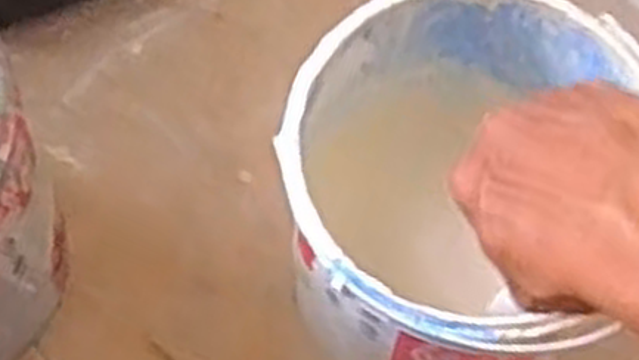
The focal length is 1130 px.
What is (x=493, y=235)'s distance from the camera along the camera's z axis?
1.411 ft

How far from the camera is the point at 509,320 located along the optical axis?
50.0cm

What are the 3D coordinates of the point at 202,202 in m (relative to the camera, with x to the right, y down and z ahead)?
(-0.073, 0.014, 0.705)

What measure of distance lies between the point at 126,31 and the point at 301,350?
0.245 meters

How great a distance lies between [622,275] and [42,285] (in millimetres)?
367

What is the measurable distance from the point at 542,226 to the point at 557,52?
203mm

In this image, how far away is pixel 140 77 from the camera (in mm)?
739

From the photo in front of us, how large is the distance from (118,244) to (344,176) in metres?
0.161

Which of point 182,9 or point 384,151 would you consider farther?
point 182,9

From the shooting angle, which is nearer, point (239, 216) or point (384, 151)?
point (384, 151)

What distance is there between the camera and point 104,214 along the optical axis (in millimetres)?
698

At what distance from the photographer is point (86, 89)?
732 mm

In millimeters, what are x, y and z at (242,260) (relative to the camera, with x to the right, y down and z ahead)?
(-47, 49, 689)

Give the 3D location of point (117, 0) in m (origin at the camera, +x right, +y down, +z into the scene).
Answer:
(-0.135, -0.119, 0.755)

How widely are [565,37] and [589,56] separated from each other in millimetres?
16

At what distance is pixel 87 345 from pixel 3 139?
0.609ft

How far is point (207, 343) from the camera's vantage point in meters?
0.670

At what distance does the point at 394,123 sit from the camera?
0.631 metres

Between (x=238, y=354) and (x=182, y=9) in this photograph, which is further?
(x=182, y=9)

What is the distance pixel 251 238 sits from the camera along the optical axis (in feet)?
2.277

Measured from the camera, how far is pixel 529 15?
0.576 m
